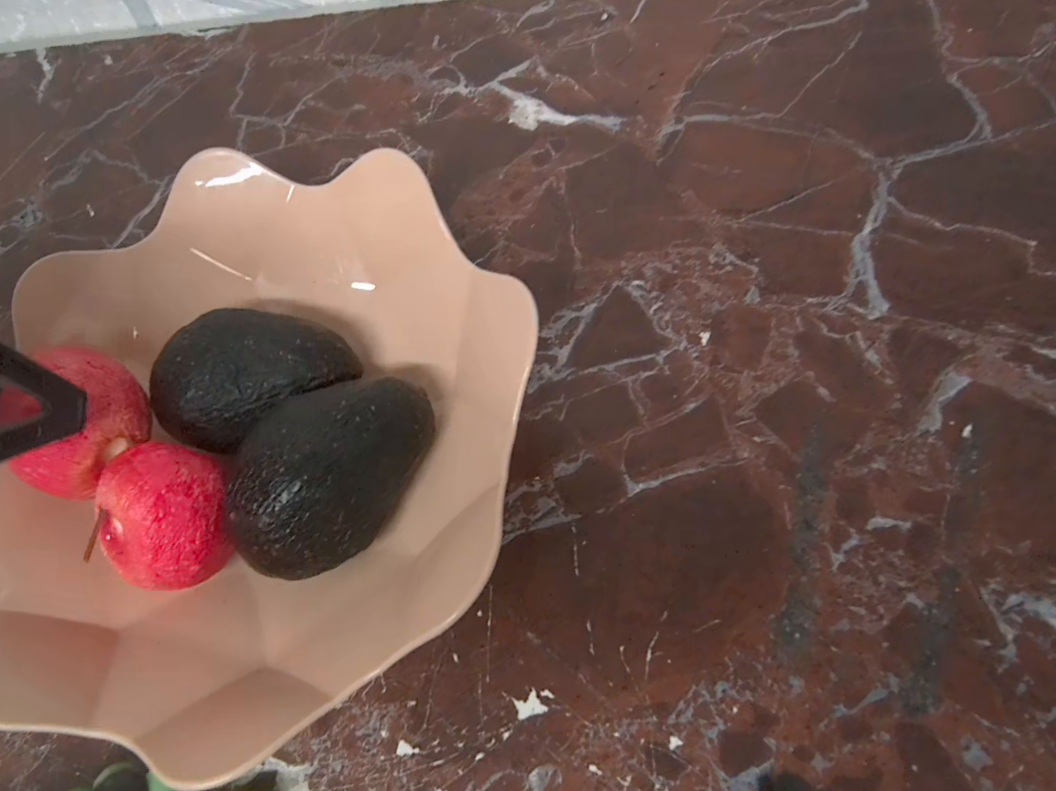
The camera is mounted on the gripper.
Q: A person stands in front of the camera, facing it. Which of their hands, left or right, is farther from the avocado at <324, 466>?
A: left
Q: Splitting the image down the middle and listing items per half, on which half's list, left or right, does the avocado appear?
A: left
Q: To centre the fruit bowl at <198, 673> in the next shot, should the wrist yaw left or right?
A: left
